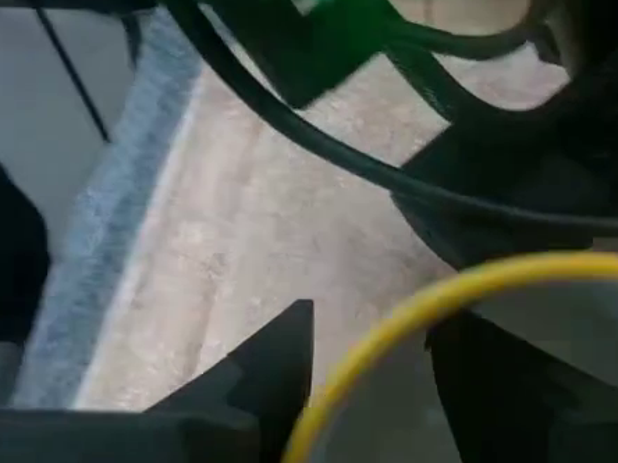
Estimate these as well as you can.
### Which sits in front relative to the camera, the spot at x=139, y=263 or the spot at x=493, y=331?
spot at x=493, y=331

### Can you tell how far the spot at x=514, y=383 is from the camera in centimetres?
7

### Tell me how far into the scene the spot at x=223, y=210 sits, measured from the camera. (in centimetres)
25

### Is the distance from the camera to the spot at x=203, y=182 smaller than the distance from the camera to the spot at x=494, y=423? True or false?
false

